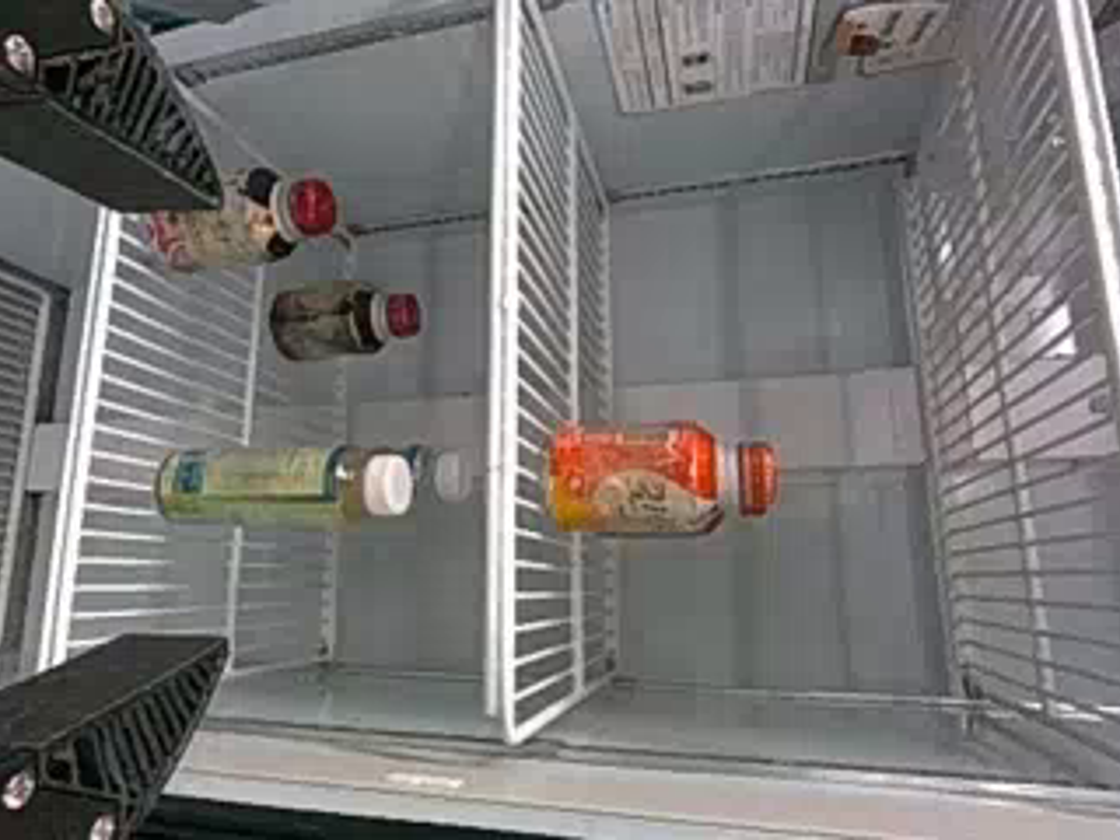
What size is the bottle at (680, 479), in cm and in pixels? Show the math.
Actual span ≈ 12.9 cm
Opposite edges: (547, 479), (775, 479)
Span in the image = 775 - 547 = 228 px
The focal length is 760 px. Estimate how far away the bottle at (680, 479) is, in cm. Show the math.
Depth = focal length * actual span / span in the image = 760 * 12.9 / 228 = 43.0 cm
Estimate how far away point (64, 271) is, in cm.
95.9
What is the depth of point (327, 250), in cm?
81.7
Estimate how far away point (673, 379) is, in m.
0.742
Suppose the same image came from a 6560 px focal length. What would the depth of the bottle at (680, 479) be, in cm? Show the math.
Depth = focal length * actual span / span in the image = 6560 * 12.9 / 228 = 371.2 cm
